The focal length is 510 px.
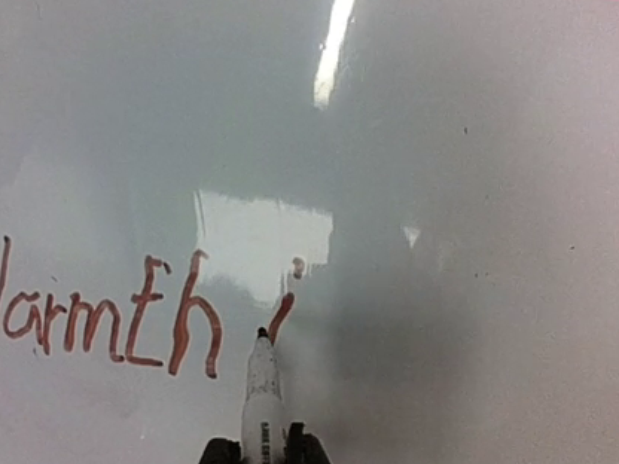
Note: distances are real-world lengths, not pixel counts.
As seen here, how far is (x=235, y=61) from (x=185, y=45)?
0.062ft

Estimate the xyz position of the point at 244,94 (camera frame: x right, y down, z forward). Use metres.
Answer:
(-0.021, -0.045, 0.161)

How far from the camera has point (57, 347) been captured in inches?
6.98

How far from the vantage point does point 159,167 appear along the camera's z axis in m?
0.167

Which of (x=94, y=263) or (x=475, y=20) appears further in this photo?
(x=94, y=263)

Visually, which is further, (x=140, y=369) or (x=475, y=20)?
(x=140, y=369)

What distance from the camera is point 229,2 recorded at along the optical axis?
15.7 cm

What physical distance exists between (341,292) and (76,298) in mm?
96

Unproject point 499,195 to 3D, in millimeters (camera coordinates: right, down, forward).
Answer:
(61, -11, 157)

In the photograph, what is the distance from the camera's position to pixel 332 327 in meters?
0.166

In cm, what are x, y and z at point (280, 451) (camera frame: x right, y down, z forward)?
(-0.5, 4.1, 9.1)

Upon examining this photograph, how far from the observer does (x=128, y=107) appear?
0.543 feet

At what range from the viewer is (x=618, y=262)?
155 mm

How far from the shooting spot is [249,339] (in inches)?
6.67

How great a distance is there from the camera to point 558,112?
15.2cm

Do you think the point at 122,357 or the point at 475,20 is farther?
the point at 122,357

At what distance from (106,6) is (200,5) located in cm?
3.6

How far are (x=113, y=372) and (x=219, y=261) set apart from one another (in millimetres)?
61

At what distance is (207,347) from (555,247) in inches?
4.79

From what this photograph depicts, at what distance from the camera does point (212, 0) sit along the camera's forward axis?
158 millimetres

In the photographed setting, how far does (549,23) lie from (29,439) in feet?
0.834
